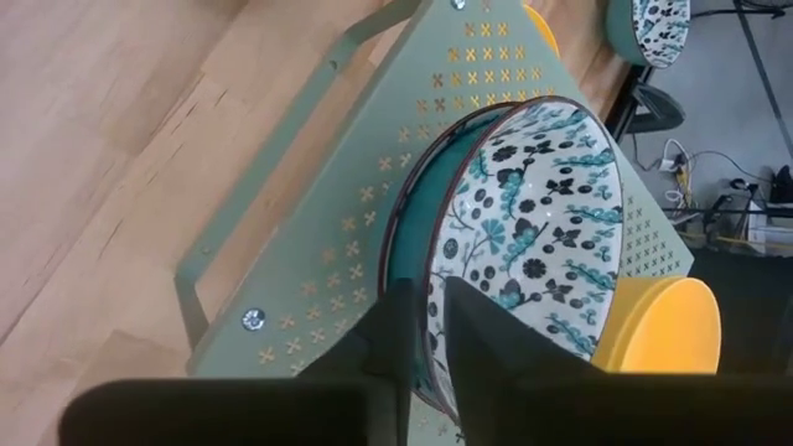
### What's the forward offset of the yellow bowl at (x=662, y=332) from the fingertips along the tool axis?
3.7 inches or so.

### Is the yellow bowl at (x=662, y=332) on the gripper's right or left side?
Right, no doubt.

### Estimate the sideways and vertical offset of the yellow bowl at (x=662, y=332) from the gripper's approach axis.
Go 5.6 inches to the right and 3.2 inches down.

